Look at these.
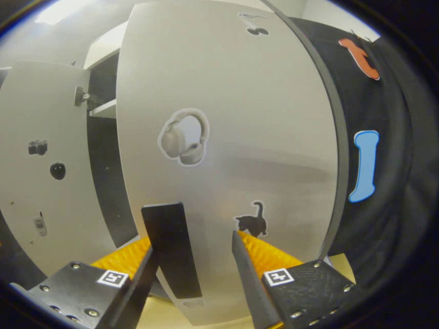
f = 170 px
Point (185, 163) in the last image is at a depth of 5 inches.
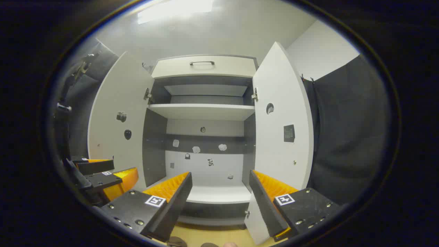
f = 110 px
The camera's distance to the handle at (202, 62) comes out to 18 inches.
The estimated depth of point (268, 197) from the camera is 3 inches.
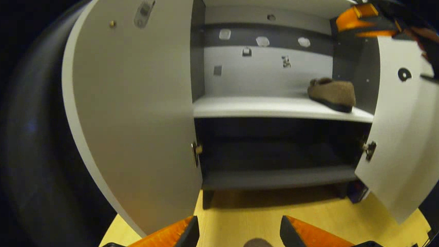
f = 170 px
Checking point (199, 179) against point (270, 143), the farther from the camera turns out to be point (270, 143).
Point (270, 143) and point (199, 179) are 12 inches apart.
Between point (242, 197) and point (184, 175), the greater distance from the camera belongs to point (242, 197).
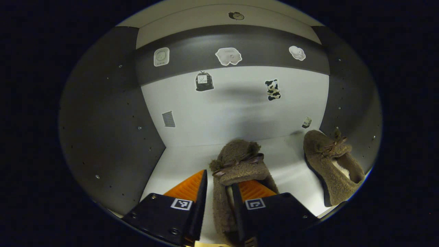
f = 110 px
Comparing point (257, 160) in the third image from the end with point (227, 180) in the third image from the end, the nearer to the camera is point (257, 160) in the third image from the end.
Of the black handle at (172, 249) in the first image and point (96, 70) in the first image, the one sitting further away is point (96, 70) in the first image.
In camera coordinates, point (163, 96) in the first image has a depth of 5 inches.
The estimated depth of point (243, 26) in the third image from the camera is 18 inches.
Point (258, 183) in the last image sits 4 inches from the camera.
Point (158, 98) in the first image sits 5 inches from the camera.
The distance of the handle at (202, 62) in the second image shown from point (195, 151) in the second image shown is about 22 inches.
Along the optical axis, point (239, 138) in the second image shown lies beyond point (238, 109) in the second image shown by 9 inches.
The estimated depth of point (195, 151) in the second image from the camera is 26 inches.
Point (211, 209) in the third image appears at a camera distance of 17 inches.
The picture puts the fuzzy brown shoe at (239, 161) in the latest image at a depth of 5 inches.
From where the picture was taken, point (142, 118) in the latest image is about 8 inches away.
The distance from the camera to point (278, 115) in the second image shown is 10 inches.
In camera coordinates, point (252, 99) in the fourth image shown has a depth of 8 inches.
